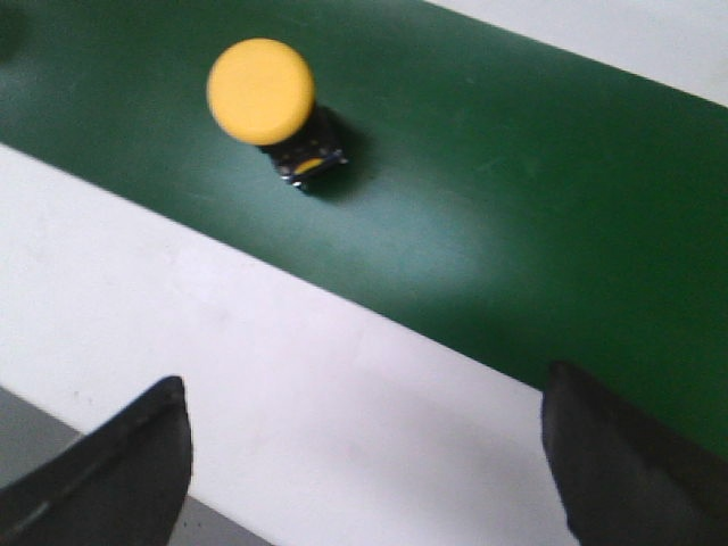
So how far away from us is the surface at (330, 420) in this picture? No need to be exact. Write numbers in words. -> thirty-three centimetres
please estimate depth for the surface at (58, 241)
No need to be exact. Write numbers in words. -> thirty-six centimetres
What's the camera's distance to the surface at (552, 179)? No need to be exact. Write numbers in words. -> twenty-six centimetres
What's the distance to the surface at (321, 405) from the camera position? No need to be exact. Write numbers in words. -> thirty-three centimetres
